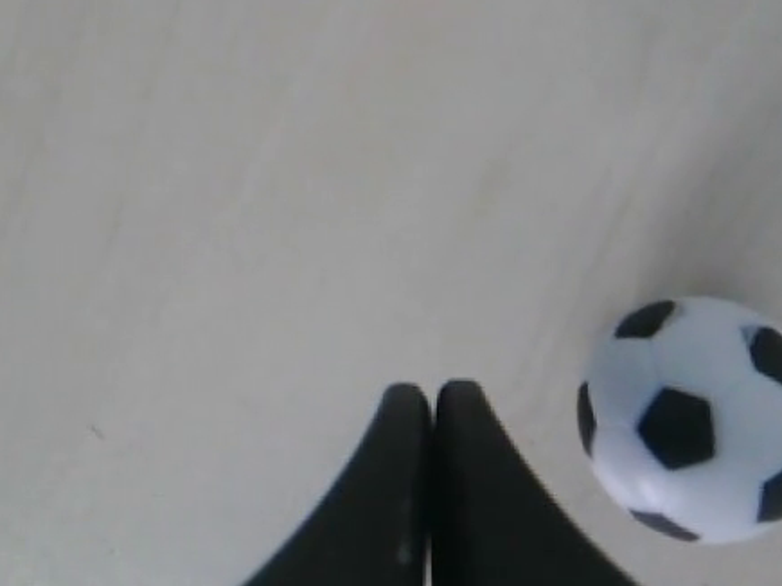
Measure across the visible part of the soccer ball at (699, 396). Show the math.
Real span ≈ 3.3 cm
Opposite edges: (699, 297), (699, 541)
Span in the image = 541 - 297 = 244 px
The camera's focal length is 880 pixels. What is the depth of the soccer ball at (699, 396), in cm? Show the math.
Distance from the camera = focal length * real span / span in the image = 880 * 3.3 / 244 = 11.9 cm
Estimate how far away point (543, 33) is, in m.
0.135
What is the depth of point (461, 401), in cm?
10.9
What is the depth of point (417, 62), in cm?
13.7
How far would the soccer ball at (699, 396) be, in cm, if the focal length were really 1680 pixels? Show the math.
Distance from the camera = focal length * real span / span in the image = 1680 * 3.3 / 244 = 22.7 cm
